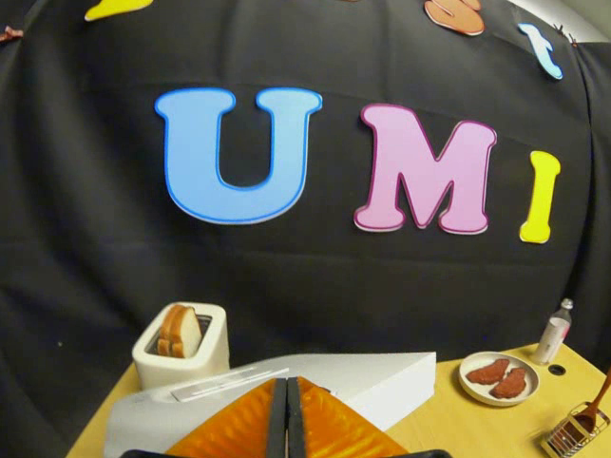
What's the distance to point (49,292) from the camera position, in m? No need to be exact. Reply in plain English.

From the lens, point (49,292) is about 0.49 meters away.

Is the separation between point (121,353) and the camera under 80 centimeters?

yes

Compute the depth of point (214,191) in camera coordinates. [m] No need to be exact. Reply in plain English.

From the viewpoint of this photo, point (214,191) is 0.56 meters away.

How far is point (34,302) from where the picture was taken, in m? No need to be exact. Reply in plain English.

Measured from the camera, point (34,302) is 0.47 meters away.

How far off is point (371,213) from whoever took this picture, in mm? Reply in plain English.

The camera sees point (371,213) at a depth of 621 millimeters.

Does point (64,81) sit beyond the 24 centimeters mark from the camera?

yes

